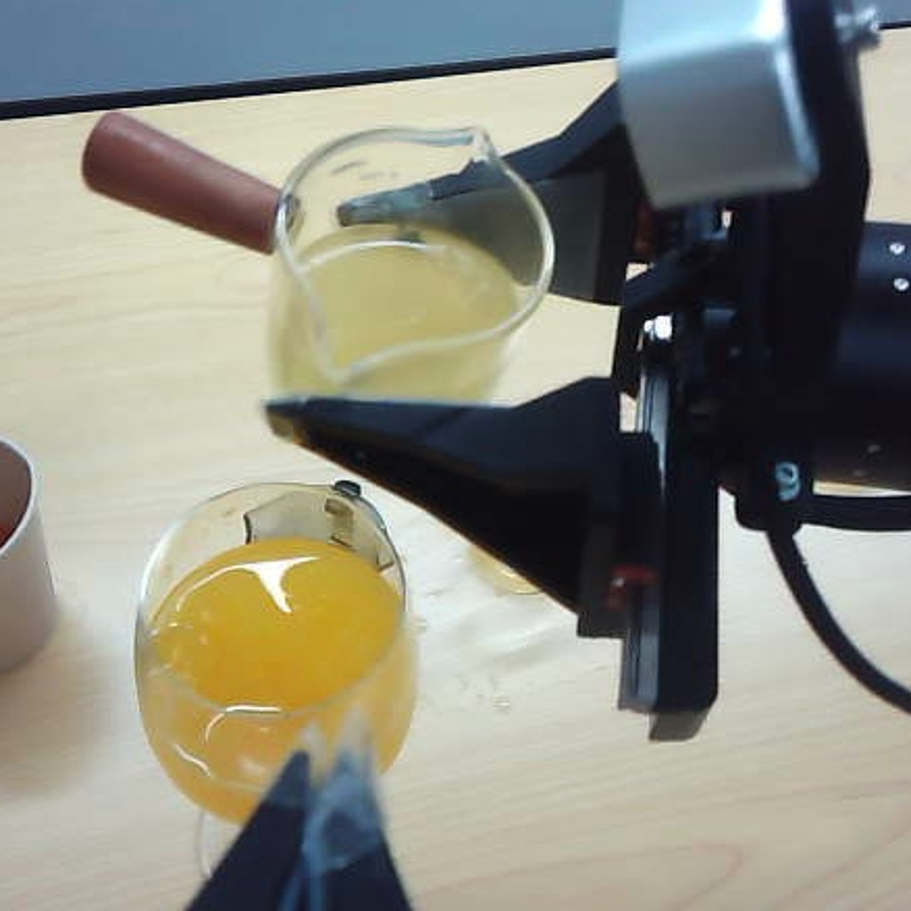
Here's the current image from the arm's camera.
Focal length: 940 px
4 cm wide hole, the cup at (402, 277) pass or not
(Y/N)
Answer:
N
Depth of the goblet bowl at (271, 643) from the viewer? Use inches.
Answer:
The goblet bowl at (271, 643) sits about 9.4 in away.
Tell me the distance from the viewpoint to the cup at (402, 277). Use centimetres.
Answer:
About 20.8 cm.
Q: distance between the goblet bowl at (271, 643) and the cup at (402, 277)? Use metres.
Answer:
I'd say 0.099 m.
